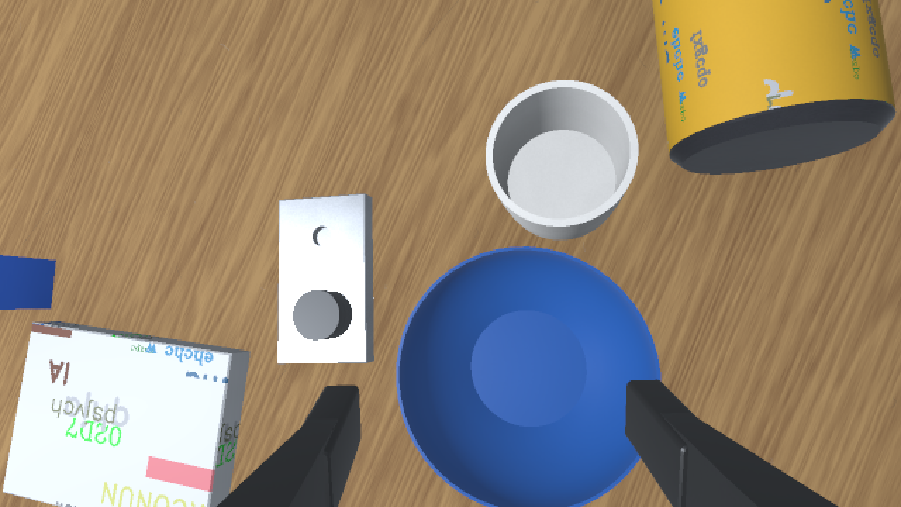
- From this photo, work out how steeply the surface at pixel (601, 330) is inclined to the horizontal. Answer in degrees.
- 44 deg.
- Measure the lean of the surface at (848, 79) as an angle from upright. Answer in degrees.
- 74 deg.
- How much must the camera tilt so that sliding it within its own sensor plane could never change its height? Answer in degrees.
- 14 deg.
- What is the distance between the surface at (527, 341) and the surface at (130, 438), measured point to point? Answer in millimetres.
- 188 millimetres.
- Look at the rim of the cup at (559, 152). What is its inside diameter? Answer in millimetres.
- 47 millimetres.
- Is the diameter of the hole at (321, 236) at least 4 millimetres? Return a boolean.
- True
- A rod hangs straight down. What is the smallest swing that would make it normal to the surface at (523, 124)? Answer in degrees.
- 89 deg.
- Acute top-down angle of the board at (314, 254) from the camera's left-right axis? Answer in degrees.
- 88 deg.
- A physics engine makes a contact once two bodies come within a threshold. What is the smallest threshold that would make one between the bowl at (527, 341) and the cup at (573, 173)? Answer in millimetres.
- 7 millimetres.
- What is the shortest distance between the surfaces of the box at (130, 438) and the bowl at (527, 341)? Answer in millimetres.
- 86 millimetres.
